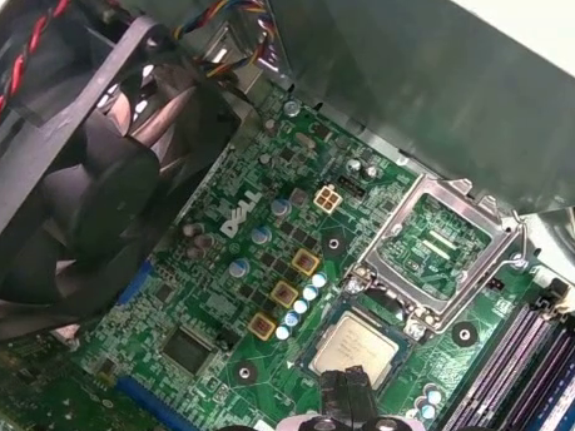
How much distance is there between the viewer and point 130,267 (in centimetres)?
19.6

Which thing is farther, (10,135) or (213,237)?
(213,237)

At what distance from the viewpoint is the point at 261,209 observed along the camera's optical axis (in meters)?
0.248

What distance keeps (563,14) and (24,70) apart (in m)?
0.114

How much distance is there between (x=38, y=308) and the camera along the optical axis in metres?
0.162

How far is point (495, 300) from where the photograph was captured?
23.2 centimetres

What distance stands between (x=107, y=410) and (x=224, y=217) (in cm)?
9.9

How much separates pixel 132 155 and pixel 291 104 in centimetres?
11.9

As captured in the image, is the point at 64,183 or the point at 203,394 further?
the point at 203,394

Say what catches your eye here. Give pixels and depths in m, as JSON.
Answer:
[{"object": "motherboard", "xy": [231, 264], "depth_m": 0.239}]

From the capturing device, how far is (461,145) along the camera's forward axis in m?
0.183

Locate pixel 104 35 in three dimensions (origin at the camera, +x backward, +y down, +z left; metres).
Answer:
(-0.113, -0.041, 0.042)

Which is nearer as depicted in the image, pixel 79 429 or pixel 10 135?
pixel 10 135

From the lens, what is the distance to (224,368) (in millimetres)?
245

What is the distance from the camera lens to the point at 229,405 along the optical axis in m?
0.243

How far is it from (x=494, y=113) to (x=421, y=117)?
0.148ft

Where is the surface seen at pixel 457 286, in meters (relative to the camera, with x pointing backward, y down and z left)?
(-0.220, 0.032, -0.077)

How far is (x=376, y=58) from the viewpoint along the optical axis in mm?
160
